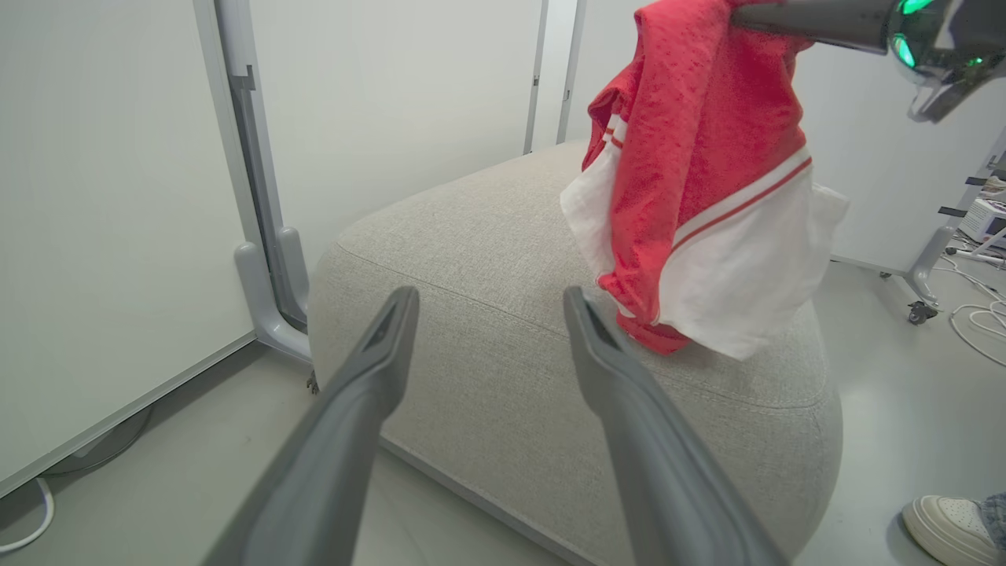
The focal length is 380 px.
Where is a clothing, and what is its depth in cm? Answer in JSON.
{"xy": [703, 218], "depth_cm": 24.4}
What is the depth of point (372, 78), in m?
0.751
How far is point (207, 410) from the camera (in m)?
0.619
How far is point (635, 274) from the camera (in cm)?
22.2
